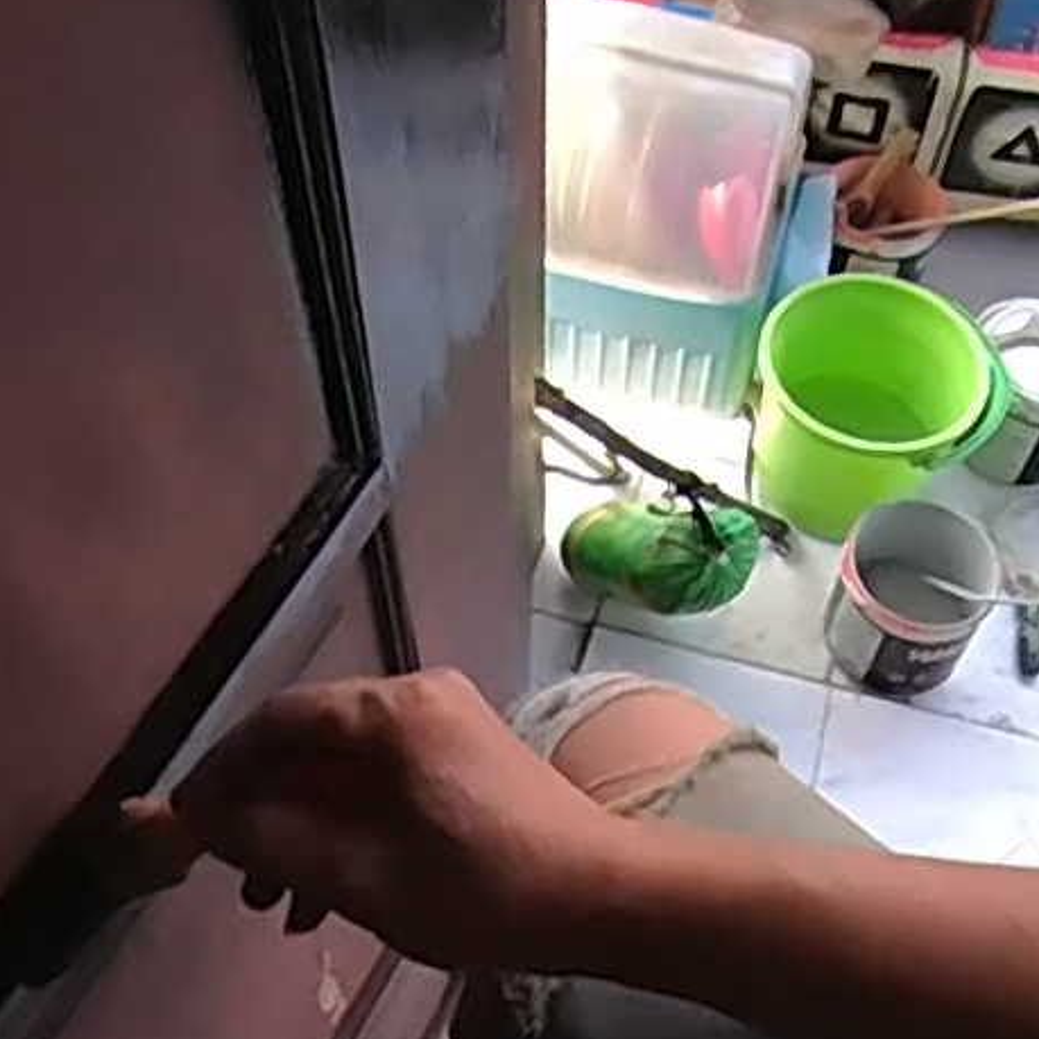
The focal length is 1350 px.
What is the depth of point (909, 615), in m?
1.553
